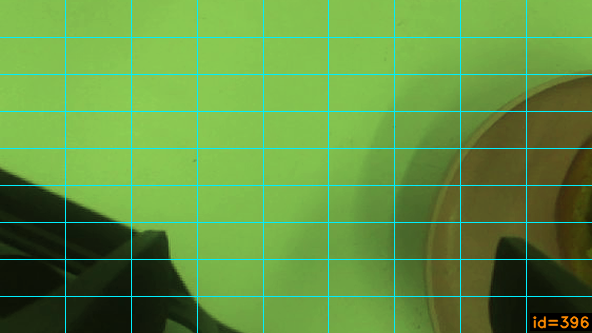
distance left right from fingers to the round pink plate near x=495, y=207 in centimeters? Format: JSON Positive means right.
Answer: {"right_cm": 8.7}
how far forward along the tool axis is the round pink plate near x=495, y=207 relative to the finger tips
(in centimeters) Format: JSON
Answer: {"estimate_cm": 14.5}
